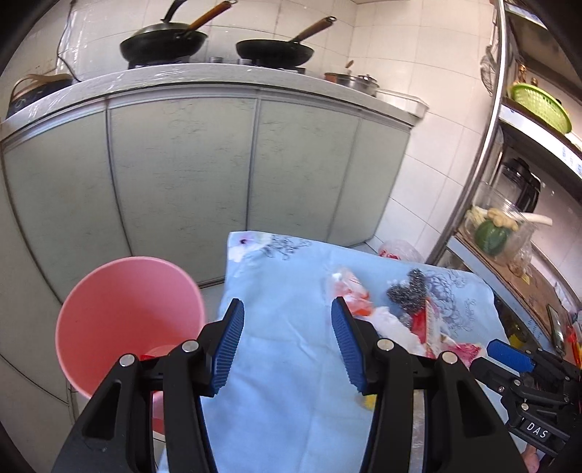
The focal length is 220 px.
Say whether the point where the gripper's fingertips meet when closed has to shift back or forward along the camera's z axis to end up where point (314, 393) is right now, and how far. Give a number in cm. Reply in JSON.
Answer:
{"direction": "forward", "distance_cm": 6.6}

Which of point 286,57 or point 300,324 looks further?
point 286,57

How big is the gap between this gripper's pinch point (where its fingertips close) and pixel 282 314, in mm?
149

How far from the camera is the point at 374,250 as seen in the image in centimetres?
123.8

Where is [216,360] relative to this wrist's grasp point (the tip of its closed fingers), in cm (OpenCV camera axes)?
(-2.7, 0.6, -5.9)

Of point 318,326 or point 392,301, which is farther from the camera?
point 392,301

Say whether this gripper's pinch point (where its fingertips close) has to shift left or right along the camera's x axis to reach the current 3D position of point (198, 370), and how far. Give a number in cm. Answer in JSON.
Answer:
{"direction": "left", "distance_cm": 3.2}

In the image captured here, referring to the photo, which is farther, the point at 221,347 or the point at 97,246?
the point at 97,246

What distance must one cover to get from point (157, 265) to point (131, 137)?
0.36m

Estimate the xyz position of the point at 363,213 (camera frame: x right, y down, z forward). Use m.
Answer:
(0.363, -0.164, 1.055)

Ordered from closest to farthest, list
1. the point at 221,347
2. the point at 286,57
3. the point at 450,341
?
the point at 221,347
the point at 450,341
the point at 286,57

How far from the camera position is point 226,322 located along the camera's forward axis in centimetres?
9.3

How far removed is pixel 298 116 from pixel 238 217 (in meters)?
0.37

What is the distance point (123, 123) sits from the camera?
1.175 ft

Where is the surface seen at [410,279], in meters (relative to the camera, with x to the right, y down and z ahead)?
(0.174, 0.047, 0.287)

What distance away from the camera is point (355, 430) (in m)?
0.16

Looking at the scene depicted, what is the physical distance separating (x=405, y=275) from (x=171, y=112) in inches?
24.27

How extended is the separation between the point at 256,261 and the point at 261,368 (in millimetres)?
160

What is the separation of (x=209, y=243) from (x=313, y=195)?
0.41 m

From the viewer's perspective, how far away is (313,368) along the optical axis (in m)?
0.22

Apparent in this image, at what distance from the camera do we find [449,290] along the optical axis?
345mm

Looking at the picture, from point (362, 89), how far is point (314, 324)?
890mm

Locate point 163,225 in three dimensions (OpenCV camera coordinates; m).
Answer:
(-0.370, -0.063, 0.585)

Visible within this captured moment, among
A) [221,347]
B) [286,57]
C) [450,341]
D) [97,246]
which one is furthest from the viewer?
[286,57]

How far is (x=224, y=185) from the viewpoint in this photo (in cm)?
61.7

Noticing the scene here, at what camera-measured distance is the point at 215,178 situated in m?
0.59

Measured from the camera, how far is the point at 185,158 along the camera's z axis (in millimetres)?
507
